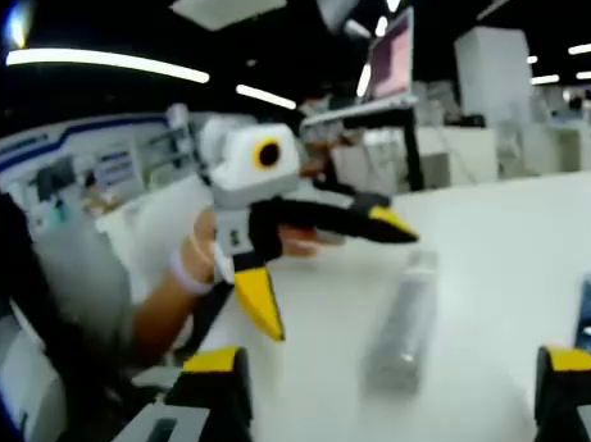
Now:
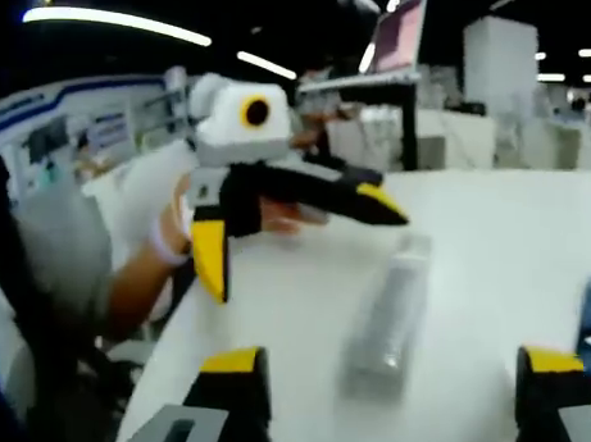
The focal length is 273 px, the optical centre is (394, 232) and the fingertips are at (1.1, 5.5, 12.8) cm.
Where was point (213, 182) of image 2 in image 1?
[241, 226]
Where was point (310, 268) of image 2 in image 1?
[329, 288]
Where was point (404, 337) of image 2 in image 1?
[417, 343]
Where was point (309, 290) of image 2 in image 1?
[330, 306]
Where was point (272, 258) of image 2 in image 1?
[294, 280]
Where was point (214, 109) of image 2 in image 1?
[227, 154]
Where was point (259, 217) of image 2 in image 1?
[280, 244]
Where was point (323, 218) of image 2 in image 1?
[339, 240]
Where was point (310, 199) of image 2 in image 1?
[326, 224]
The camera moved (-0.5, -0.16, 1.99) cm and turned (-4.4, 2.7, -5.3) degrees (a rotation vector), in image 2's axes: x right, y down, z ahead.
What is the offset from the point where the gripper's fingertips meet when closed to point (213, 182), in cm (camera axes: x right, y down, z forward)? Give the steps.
Match in image 1: (241, 226)
Lens distortion: large, but it mostly cancels out here
Without the rotation = (241, 226) rotated by (4.4, -2.7, 5.3) degrees = (225, 189)
Disparity in x = 225 - 213 = 12 px
Pixels from centre = 225 - 394 = -169 px
Depth = (focal length * move right - pixels from centre * move ahead) / disparity = (273 * (-0.5) - (-169) * 1.99) / 12 = (-136.5 - (-336.31)) / 12 = 199.81 / 12 = 16.7 cm
Right of the camera ≈ -13.4 cm
Down from the camera ≈ -3.7 cm
Offset = (right, down, depth) - fingertips = (-13.4, -3.7, 16.7) - (1.1, 5.5, 12.8) = (-14.5, -9.2, 3.9) cm
Is that point where the fingertips would close? no
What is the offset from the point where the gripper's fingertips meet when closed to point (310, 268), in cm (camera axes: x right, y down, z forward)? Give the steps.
Match in image 1: (329, 288)
Lens distortion: small
Without the rotation = (329, 288) rotated by (4.4, -2.7, 5.3) degrees = (312, 260)
Disparity in y = 260 - 268 = -8 px, too small to triangulate
Depth ≈ 21.9 cm
Right of the camera ≈ -7.0 cm
Down from the camera ≈ 3.0 cm
Offset = (right, down, depth) - fingertips = (-7.0, 3.0, 21.9) - (1.1, 5.5, 12.8) = (-8.1, -2.5, 9.1) cm
Is that point where the fingertips would close? no
